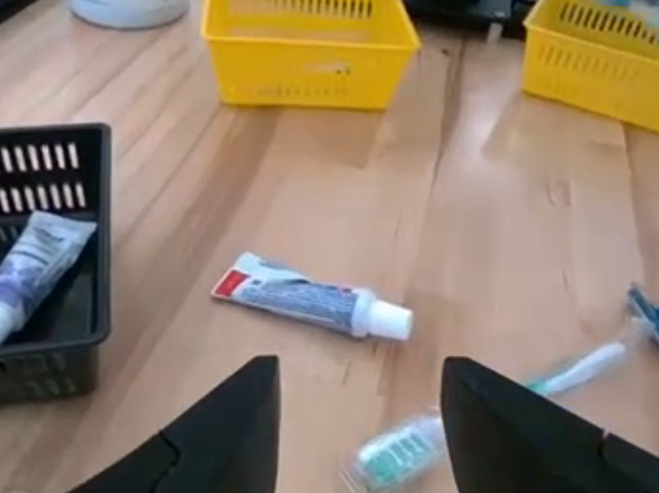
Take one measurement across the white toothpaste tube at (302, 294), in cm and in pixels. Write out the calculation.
True size ≈ 10.3 cm
Edges: (225, 273), (411, 325)
Apparent size = √((411 − 225)² + (325 − 273)²) = 193 px
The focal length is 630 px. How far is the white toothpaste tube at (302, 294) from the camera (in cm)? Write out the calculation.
Depth = focal length × true size ÷ apparent size = 630 × 10.3 ÷ 193 = 33.6 cm
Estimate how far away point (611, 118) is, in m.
0.51
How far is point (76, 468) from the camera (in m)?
0.25
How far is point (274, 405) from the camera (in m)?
0.10
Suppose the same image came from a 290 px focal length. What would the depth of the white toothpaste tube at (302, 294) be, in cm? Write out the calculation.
Depth = focal length × true size ÷ apparent size = 290 × 10.3 ÷ 193 = 15.5 cm
